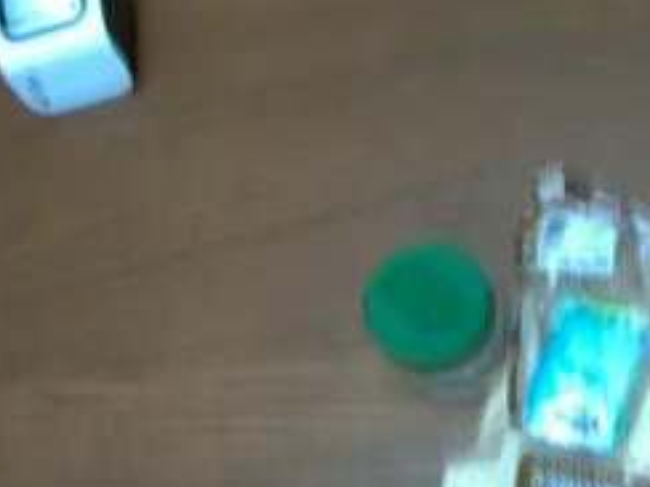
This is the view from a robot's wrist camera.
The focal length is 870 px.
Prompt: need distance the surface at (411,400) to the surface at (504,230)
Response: about 11.9 centimeters

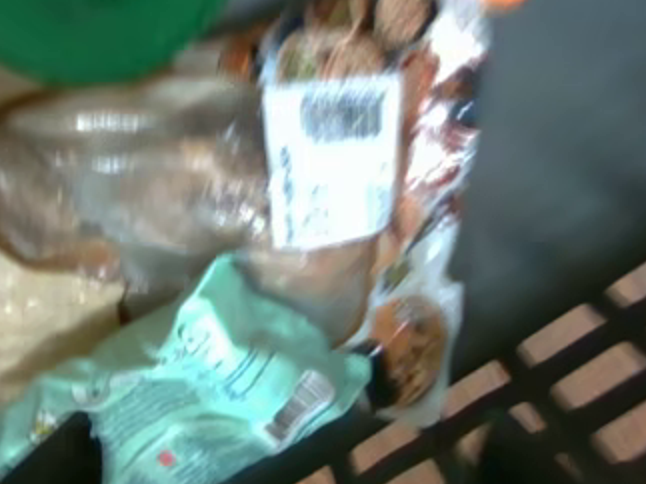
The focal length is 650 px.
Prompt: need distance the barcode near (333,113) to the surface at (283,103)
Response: about 1.5 centimeters

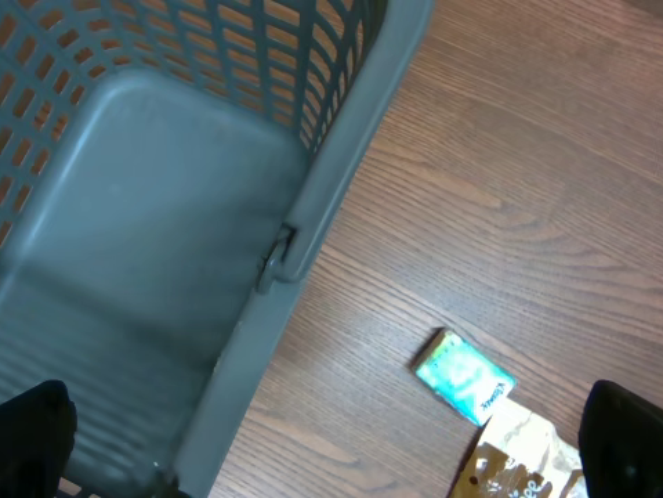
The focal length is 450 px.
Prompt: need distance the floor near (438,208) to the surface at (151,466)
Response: about 35.9 centimeters

